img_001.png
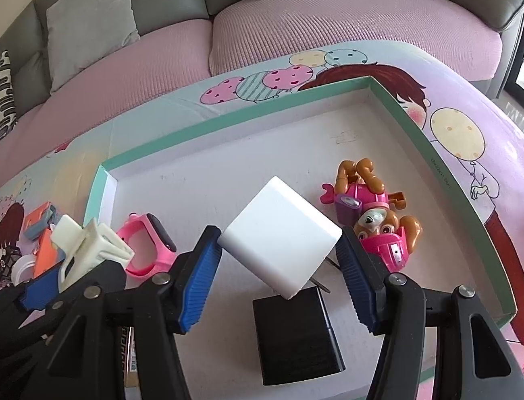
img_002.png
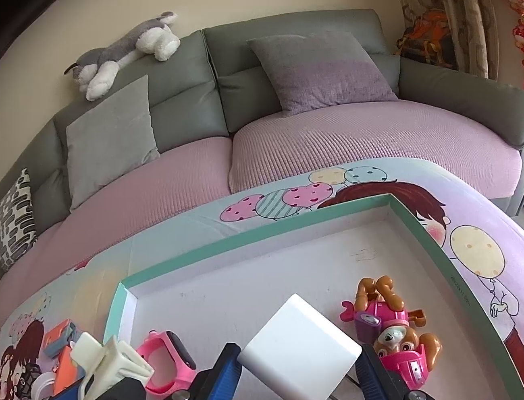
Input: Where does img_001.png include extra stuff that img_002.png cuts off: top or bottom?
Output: bottom
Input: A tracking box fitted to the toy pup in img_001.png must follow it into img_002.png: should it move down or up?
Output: down
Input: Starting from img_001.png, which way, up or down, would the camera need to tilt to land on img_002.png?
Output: up
